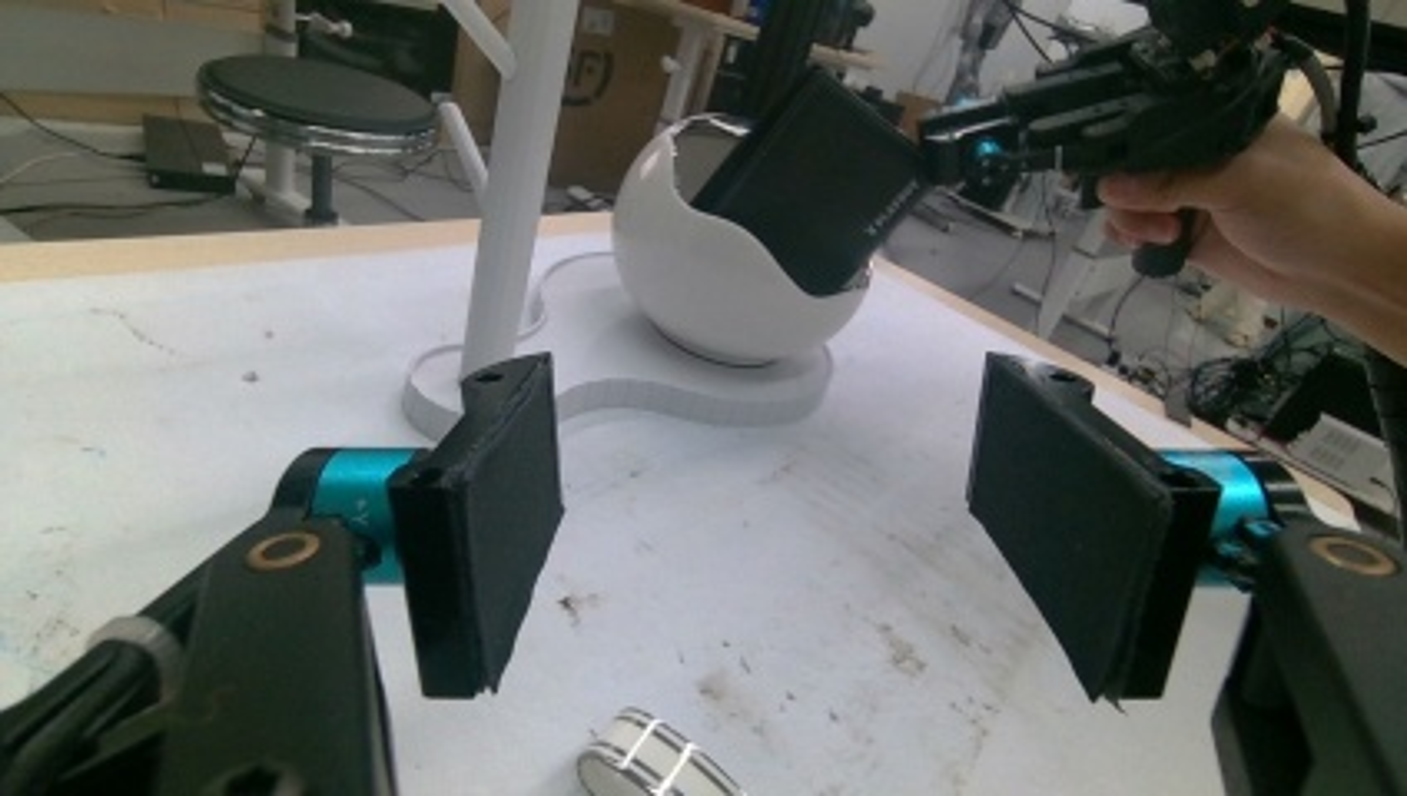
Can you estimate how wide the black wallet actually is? 7.3cm
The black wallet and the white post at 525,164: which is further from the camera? The black wallet
